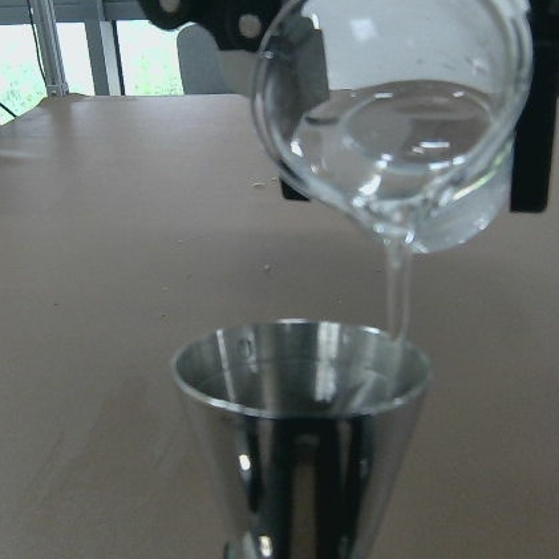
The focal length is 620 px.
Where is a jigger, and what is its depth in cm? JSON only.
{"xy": [327, 376], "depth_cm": 13.5}
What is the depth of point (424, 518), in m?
0.309
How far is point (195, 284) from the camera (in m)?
0.536
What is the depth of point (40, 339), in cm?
47.0
